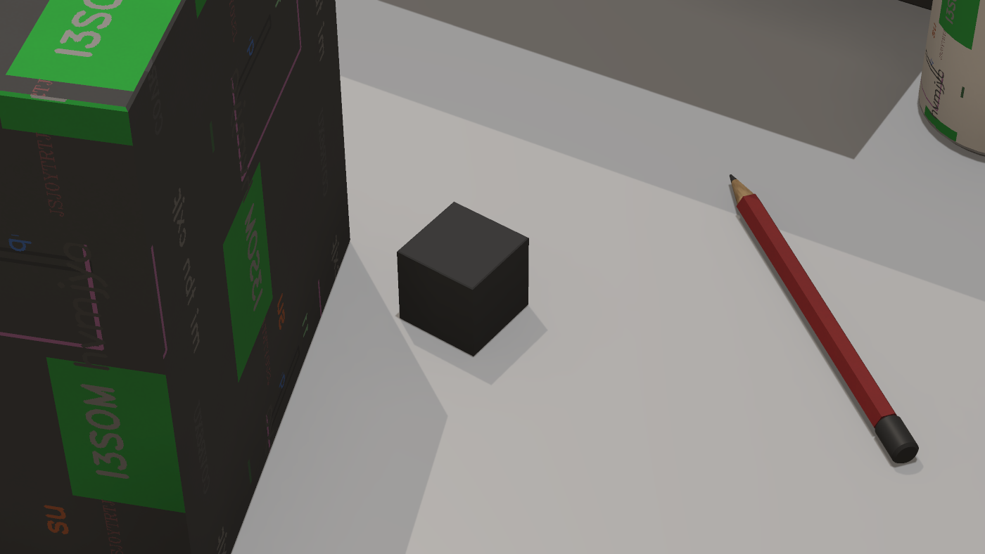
direct distance the pencil @ 826,327–the surface at 346,69 (centimetres):
23
the block @ 463,278 depth value (centimetres):
76
the pencil @ 826,327 observed depth (centimetres):
77
depth reading for the surface at 280,226 (centimetres):
71
range delta the surface at 346,69 minus the surface at 491,422 (centimetres):
14
